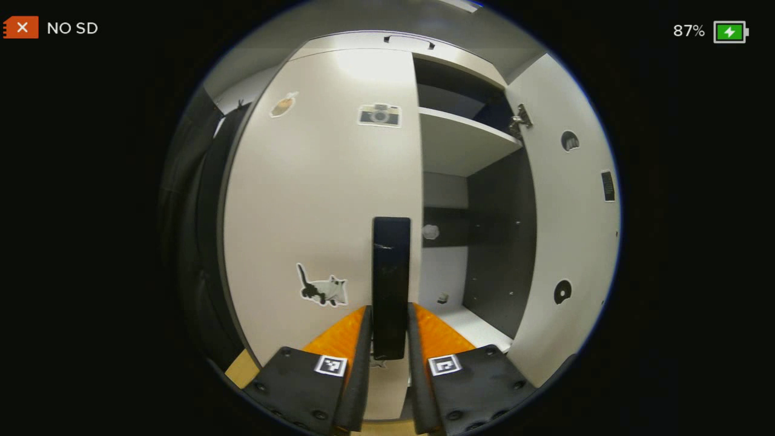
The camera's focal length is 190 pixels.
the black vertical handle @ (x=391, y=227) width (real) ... 27 millimetres
